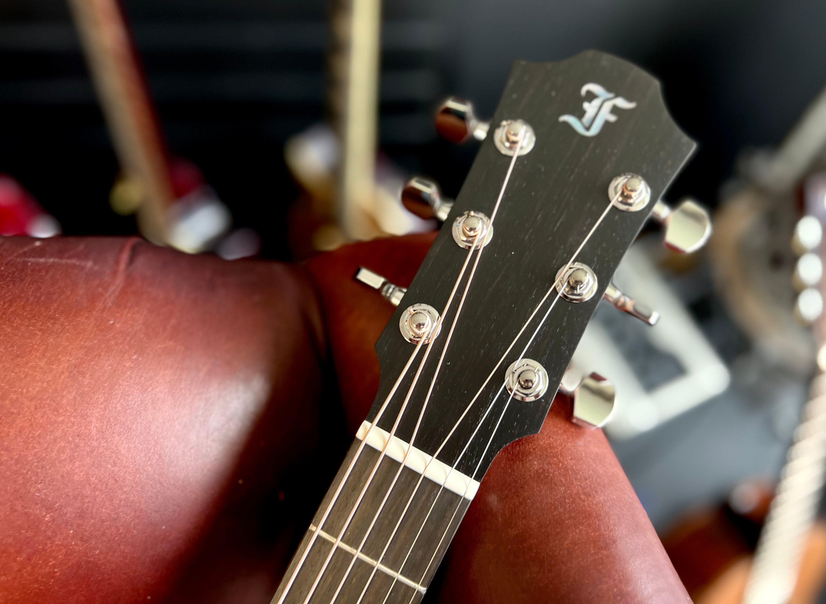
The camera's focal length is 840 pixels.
Could you estimate how far the point at (367, 478) is from the camera? A rough figure will do.
I'd say 30 cm.

Give an estimate of the distance between the furch f logo inlay at pixel (596, 110) and the tuning peg at pixel (588, 397). A rough figure will do.
Estimated: 11 cm.

What's the 3D distance the point at (363, 314) to the point at (143, 469)? A rough figure will do.
Estimated: 10 cm.

